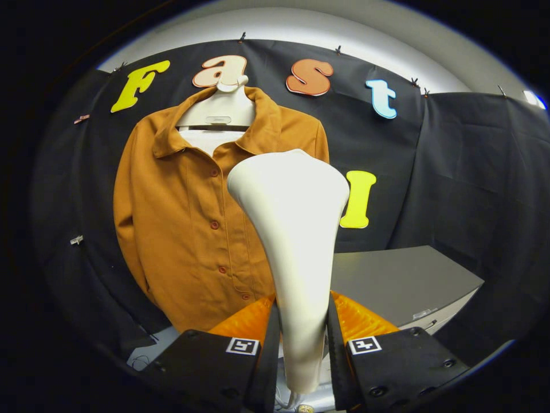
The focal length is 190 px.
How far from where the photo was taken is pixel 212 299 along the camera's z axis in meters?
0.318

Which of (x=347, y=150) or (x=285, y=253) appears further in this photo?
(x=347, y=150)

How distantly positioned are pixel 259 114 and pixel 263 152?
0.076 m

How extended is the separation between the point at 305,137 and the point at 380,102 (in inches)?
29.38

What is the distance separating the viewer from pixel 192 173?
0.936ft

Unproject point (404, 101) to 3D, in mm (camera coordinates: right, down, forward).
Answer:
(688, -710, 705)

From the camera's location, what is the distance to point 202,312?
0.315 meters

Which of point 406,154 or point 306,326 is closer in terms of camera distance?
point 306,326

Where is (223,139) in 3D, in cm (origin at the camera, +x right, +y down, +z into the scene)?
(-9.2, -13.1, 29.7)

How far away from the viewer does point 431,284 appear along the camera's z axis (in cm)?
31.3

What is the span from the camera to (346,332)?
0.072 m

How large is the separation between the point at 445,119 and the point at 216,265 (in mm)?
1334

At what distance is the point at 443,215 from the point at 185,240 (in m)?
1.150

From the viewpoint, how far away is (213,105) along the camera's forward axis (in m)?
0.290

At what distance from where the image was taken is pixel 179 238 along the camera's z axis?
0.299 m

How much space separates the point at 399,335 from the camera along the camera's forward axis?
0.051 m

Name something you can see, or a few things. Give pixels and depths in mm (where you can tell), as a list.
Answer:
- grey table (398, 281): 348 mm
- garment steamer (294, 229): 109 mm
- black cloth wall (478, 172)
- white hanger (219, 106)
- orange shirt (186, 229): 300 mm

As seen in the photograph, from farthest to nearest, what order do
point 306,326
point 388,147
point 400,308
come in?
point 388,147 → point 400,308 → point 306,326
